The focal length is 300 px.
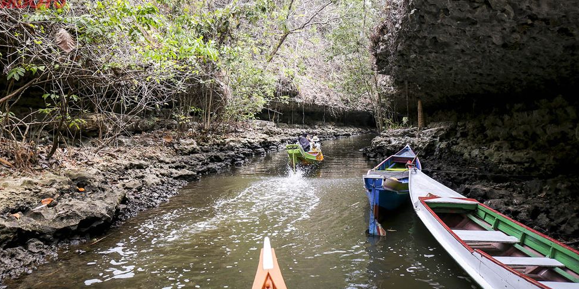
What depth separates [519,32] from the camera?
5.13 meters

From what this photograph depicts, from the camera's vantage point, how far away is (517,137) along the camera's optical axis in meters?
8.24

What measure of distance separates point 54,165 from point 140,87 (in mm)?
3657

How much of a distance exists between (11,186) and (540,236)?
7809 millimetres

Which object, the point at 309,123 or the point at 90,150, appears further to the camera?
the point at 309,123

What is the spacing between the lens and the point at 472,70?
7.76 meters

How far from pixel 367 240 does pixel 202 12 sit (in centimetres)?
1132

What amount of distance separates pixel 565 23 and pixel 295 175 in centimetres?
897

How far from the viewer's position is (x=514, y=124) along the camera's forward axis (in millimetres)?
8485

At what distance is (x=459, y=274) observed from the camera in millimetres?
4032

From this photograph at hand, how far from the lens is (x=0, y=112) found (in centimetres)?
597

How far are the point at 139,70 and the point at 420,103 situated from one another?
39.3ft

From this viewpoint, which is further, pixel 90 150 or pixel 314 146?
pixel 314 146

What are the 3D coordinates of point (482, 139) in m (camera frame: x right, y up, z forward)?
(6.56, 0.18, 9.89)

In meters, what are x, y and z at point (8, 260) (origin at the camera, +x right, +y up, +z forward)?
(-3.84, -1.59, 4.13)

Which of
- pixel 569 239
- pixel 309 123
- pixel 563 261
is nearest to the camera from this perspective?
pixel 563 261

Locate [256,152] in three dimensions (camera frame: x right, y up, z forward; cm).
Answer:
(-204, -48, 1816)

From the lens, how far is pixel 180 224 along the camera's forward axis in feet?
20.5

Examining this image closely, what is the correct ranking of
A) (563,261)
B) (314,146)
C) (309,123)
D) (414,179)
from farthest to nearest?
(309,123) > (314,146) > (414,179) > (563,261)

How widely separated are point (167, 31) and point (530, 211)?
943 cm

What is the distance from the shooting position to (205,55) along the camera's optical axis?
23.2ft

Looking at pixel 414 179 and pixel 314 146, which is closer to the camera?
pixel 414 179

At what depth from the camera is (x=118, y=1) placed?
17.3 ft
